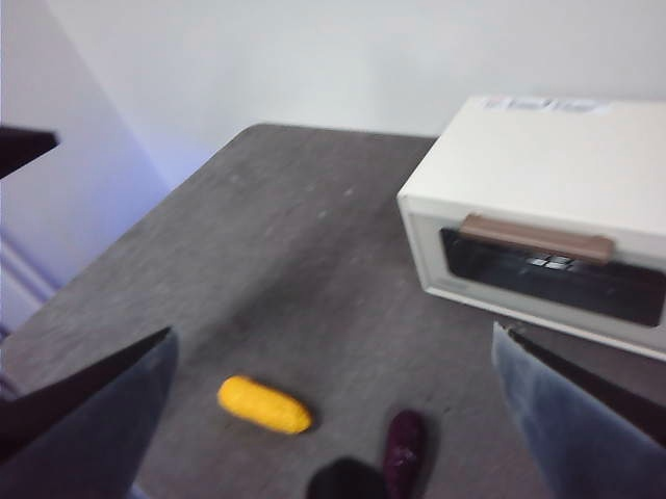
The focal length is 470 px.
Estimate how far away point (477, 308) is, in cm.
62.2
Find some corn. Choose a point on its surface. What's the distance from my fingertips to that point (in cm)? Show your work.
Where the fingertips would meet: at (340, 338), depth ≈ 13.4 cm
Corn: at (251, 400), depth ≈ 57.3 cm
Ahead = object depth − fingertip depth = 57.3 − 13.4 = 43.9 cm
Right of the fingertips ≈ -10.9 cm
Down from the fingertips ≈ 16.0 cm
Straight-line distance = √(ahead² + right² + down²) = √(43.9² + (-10.9)² + 16.0²) = 48.0 cm
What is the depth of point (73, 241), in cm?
150.5
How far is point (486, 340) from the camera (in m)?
0.584
